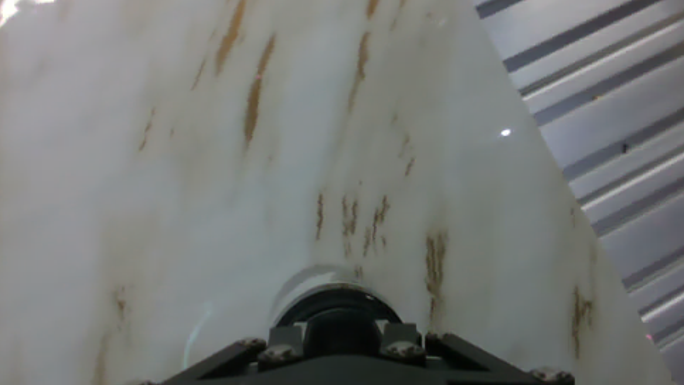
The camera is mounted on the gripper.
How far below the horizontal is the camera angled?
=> 84°
